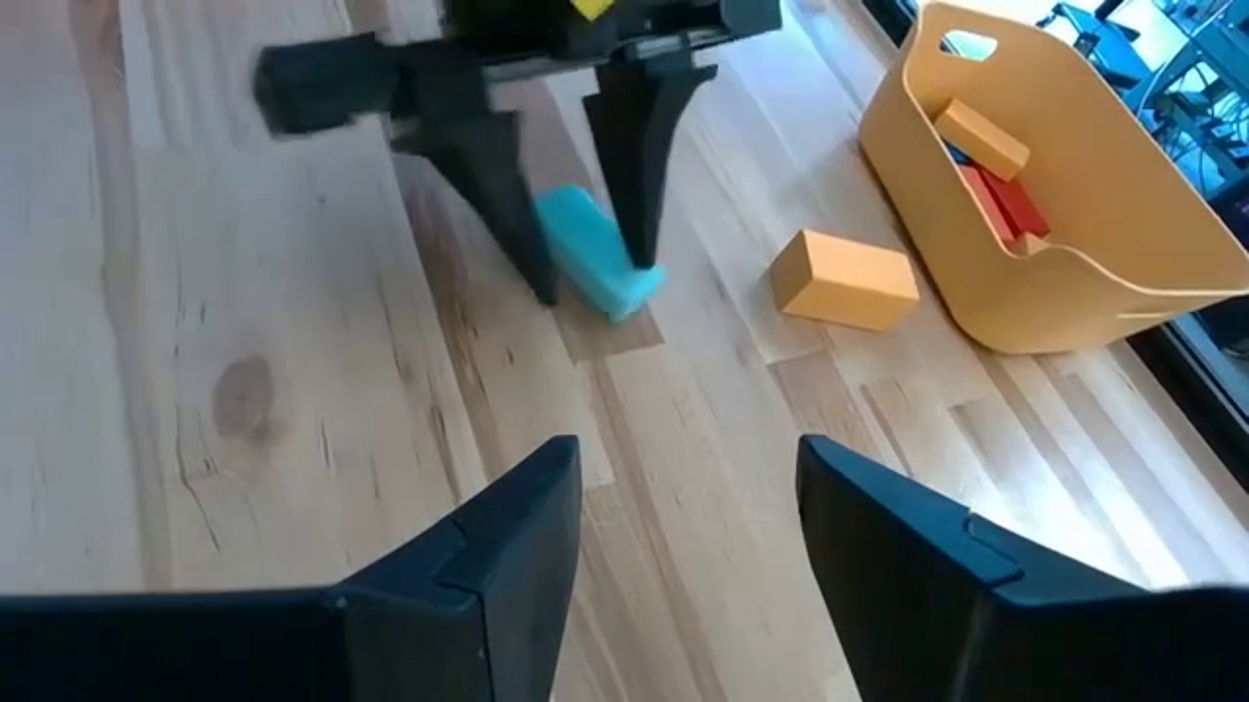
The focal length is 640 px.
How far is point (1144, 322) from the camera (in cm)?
32.1
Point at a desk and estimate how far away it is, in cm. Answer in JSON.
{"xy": [237, 392], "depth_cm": 19.8}
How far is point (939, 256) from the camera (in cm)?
34.4
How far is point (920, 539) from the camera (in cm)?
6.8
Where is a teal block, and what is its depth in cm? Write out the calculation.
Pixel: (590, 250)
Opposite edges: (538, 195), (643, 305)
Apparent size = √((643 − 538)² + (305 − 195)²) = 152 px
True size ≈ 6.3 cm
Distance = focal length × true size / apparent size = 640 × 6.3 / 152 = 26.5 cm
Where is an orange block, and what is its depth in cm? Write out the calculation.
Pixel: (844, 277)
Opposite edges: (772, 267), (919, 296)
Apparent size = √((919 − 772)² + (296 − 267)²) = 150 px
True size ≈ 6.9 cm
Distance = focal length × true size / apparent size = 640 × 6.9 / 150 = 29.4 cm
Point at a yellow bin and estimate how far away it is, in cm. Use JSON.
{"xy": [1054, 217], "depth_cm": 40.3}
